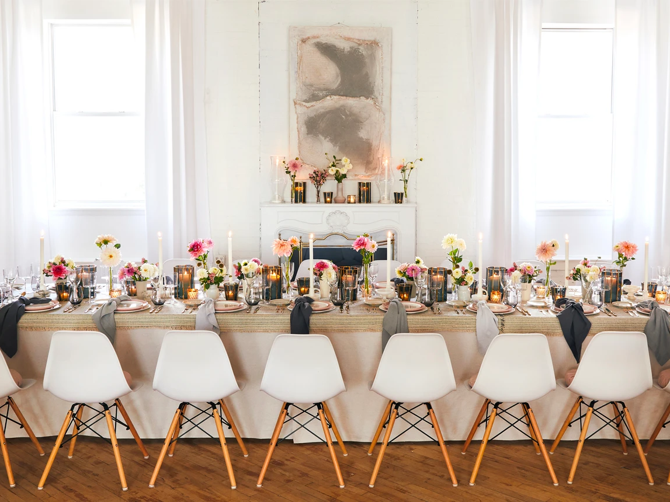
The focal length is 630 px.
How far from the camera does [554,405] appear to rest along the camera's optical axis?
141 inches

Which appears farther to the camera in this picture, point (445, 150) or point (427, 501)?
point (445, 150)

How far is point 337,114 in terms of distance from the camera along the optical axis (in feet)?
20.9

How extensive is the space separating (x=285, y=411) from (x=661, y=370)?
2088 millimetres

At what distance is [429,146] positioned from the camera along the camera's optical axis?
21.0 feet

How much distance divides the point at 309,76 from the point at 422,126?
1.25 metres

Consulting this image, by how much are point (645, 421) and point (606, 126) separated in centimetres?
394

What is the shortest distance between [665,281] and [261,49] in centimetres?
429

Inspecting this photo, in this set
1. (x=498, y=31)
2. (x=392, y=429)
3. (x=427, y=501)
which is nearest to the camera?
(x=427, y=501)

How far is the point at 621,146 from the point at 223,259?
417 cm

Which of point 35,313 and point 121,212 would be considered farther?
point 121,212

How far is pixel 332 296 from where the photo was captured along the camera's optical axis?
3770 mm

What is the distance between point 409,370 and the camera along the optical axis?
3026mm

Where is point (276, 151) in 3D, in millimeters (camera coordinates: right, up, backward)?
(-600, 1014, -6385)

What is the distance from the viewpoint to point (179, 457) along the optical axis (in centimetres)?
348

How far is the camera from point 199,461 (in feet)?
11.3

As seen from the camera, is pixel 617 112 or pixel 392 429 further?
pixel 617 112

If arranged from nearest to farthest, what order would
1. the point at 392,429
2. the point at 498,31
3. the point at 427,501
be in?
the point at 427,501 < the point at 392,429 < the point at 498,31

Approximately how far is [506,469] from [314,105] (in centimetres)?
416

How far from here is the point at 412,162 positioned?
6364 millimetres

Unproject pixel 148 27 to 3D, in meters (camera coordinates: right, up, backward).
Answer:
(-1.81, 2.17, -6.09)

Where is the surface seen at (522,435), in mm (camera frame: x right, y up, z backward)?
(1099, -1080, -3662)

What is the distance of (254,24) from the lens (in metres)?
6.28
